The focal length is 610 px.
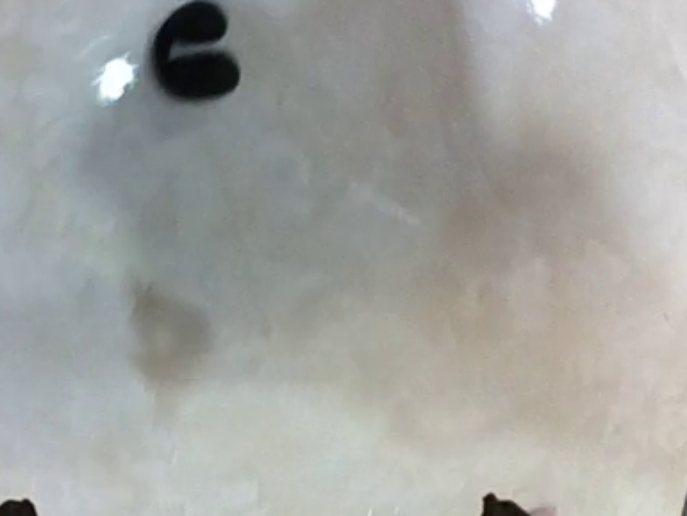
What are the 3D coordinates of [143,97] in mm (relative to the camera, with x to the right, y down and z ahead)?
(-54, -44, 155)

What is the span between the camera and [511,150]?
17.9 cm

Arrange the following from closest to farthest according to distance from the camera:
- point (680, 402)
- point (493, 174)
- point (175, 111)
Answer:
point (175, 111)
point (493, 174)
point (680, 402)

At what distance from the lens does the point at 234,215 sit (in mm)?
172

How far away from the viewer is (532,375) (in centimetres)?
21.3

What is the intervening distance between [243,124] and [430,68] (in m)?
0.055

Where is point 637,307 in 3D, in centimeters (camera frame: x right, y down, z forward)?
(11.1, 1.9, 21.1)

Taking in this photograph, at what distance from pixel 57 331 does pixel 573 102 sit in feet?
0.580

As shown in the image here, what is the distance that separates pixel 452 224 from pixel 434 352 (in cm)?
4.5

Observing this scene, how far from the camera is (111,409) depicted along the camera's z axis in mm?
190

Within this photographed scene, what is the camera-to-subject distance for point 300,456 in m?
0.210

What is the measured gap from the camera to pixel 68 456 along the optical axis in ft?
0.641

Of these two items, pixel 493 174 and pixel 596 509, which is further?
pixel 596 509

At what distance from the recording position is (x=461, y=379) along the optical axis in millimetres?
208

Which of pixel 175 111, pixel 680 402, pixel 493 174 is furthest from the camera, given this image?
pixel 680 402

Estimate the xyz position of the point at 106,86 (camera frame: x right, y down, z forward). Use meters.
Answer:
(-0.064, -0.047, 0.152)

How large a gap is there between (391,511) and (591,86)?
17.1cm

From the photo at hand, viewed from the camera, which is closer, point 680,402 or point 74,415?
point 74,415

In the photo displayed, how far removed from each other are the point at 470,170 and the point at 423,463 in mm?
111

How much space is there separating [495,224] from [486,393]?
6.4 centimetres

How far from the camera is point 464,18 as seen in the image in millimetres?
162

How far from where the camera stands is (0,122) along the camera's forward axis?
15.0 centimetres

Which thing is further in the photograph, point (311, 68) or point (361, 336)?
point (361, 336)
